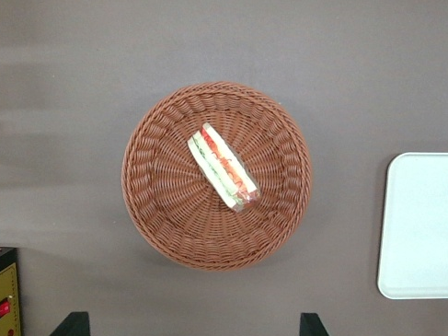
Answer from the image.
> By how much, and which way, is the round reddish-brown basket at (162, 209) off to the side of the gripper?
left by 3.5 in
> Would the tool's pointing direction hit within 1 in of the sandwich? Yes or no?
no
